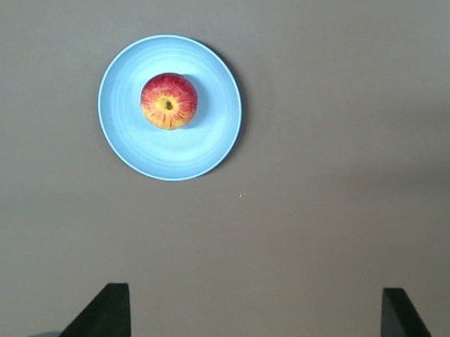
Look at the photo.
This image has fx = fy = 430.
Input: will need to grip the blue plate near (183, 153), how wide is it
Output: About 19.8cm.
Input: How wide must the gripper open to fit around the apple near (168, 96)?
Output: It's about 7.0cm across.
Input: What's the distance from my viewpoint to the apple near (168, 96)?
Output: Somewhere near 53.4cm.
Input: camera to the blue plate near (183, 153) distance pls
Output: Estimated at 60.8cm.
